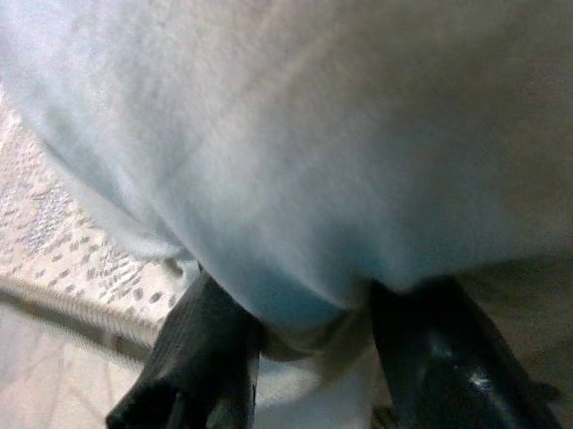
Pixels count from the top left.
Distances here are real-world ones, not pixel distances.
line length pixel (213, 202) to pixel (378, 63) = 36 mm.
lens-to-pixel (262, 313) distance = 66 mm.
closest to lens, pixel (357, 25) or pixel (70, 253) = Pixel (357, 25).
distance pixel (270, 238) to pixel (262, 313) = 17 mm.
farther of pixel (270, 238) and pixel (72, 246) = Pixel (72, 246).
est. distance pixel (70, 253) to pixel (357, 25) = 267 mm.
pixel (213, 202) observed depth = 57 mm.
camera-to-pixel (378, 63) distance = 61 mm.
